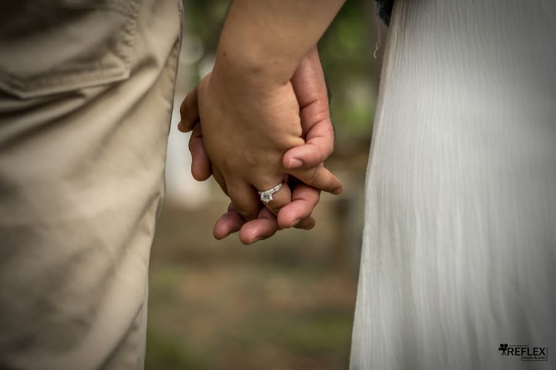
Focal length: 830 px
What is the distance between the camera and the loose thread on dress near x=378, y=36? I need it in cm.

63.5 cm.

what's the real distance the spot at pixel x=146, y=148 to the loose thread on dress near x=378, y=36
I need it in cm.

20.4 cm.

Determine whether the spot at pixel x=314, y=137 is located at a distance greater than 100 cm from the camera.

No.

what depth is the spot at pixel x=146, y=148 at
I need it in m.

0.555 m.

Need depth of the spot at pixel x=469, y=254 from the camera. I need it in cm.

52.3 cm.

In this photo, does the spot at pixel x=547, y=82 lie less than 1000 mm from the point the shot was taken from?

Yes.

